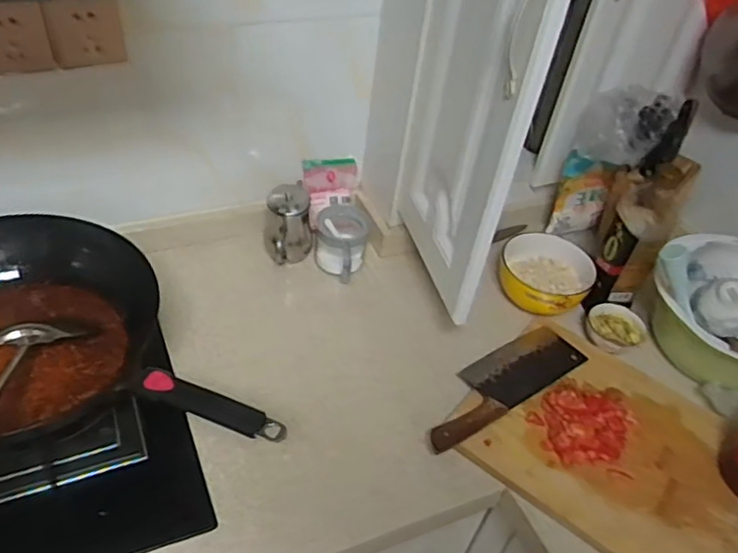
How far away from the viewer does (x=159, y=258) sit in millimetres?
1013

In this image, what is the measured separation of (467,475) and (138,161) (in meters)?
0.707

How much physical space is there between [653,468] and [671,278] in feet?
0.890

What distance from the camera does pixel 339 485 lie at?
790mm

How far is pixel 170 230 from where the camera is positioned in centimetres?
106.8

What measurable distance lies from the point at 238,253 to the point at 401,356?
0.347m

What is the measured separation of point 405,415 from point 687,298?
44.7 centimetres

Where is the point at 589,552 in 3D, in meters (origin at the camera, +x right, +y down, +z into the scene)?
(0.267, 0.336, 0.748)

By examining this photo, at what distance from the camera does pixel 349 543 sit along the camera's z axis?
0.730 metres

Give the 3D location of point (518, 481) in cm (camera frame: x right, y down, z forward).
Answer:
(19.0, 26.3, 79.1)

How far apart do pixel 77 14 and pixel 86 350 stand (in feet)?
1.347

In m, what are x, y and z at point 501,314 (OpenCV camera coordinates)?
(0.217, 0.064, 1.035)

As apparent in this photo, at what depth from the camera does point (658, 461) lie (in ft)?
2.780

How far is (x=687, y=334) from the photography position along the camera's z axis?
0.923 metres

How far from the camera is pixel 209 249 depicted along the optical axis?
106.7 cm

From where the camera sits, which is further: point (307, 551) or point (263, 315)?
point (263, 315)

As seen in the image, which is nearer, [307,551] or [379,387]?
[307,551]

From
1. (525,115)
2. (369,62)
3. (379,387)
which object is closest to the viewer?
(525,115)

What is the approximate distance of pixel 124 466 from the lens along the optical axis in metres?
0.748

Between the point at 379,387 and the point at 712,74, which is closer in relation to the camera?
the point at 379,387

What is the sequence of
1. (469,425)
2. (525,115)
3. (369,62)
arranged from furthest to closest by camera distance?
1. (369,62)
2. (469,425)
3. (525,115)

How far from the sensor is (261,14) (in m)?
0.900

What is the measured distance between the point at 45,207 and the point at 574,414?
875mm
